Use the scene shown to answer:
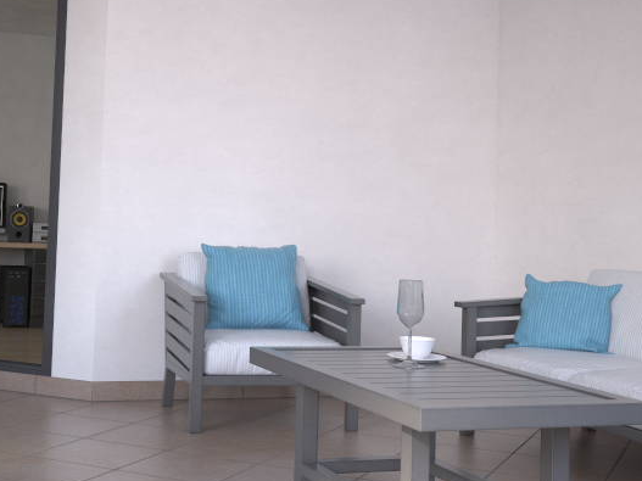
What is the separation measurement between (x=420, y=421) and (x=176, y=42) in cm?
321

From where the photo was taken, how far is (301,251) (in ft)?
19.0

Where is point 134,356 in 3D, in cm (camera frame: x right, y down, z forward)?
(-94, 58, 545)

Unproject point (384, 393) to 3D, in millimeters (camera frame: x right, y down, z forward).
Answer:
(169, 417, 3024)

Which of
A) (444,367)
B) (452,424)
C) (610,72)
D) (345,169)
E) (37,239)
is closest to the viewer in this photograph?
(452,424)

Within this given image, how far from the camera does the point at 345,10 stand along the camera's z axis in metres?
5.87

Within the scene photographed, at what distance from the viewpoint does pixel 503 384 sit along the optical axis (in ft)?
11.0

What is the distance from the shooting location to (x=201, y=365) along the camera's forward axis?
4.73 meters

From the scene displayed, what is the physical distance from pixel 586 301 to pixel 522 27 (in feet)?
6.03

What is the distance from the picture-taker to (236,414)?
523 centimetres

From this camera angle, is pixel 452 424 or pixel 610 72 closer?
pixel 452 424

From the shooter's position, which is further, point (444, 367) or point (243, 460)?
point (243, 460)

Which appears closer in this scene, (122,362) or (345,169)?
(122,362)

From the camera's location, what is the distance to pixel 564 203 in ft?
18.7

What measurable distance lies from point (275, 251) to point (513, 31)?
197 centimetres

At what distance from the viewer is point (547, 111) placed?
5.84m

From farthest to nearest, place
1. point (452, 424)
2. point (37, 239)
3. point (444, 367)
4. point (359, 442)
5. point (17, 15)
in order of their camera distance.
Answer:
point (37, 239) → point (17, 15) → point (359, 442) → point (444, 367) → point (452, 424)

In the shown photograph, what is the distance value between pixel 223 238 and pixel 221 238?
0.01 m

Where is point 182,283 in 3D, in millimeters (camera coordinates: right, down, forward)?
(-654, 201, 5075)

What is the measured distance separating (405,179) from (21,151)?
5065 millimetres

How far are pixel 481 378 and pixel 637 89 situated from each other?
229cm

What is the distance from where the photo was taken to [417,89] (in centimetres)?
606

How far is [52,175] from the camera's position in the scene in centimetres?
545
